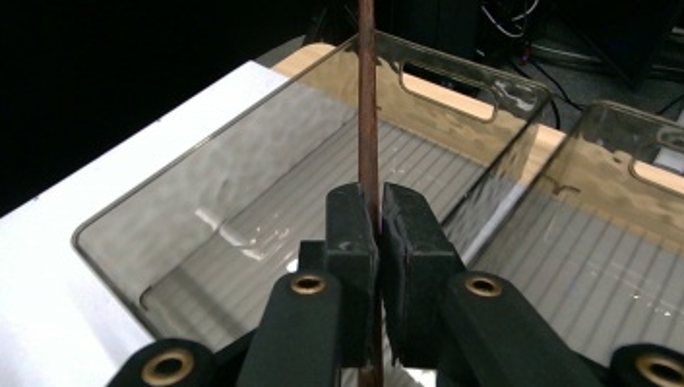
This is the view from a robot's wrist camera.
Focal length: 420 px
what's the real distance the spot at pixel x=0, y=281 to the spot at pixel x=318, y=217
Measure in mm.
236 mm

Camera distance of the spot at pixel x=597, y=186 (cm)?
29.1 cm

